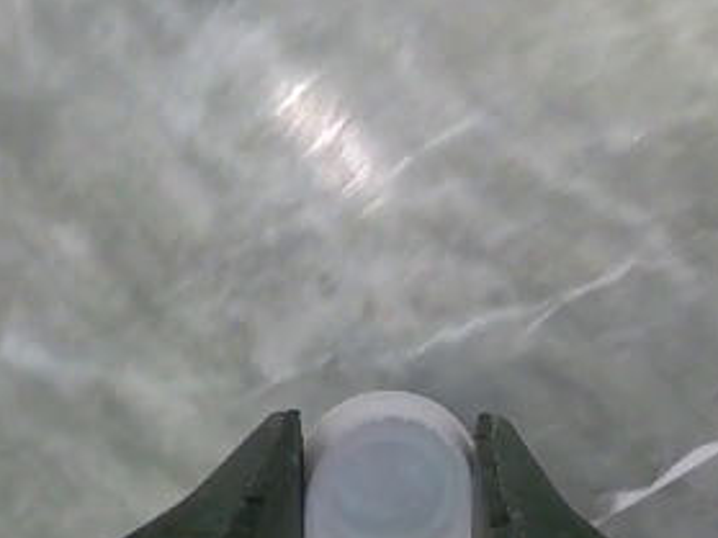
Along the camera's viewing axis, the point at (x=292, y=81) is 16.9 cm out.
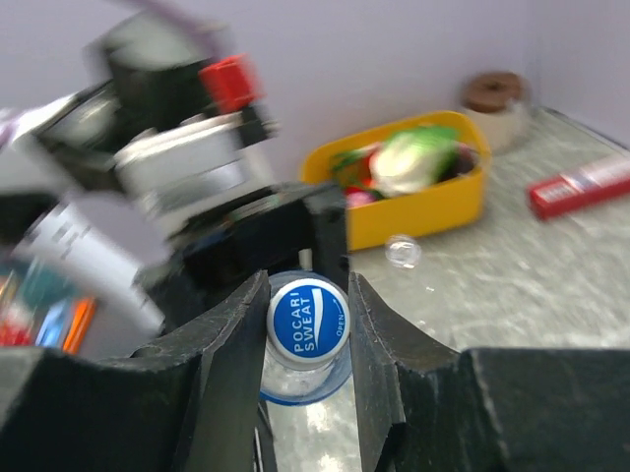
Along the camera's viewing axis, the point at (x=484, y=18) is 70.4 cm out.
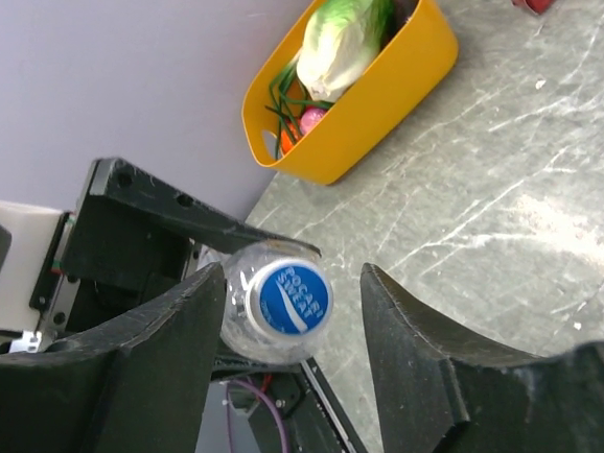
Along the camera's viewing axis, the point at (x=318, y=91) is 48.0 cm out.
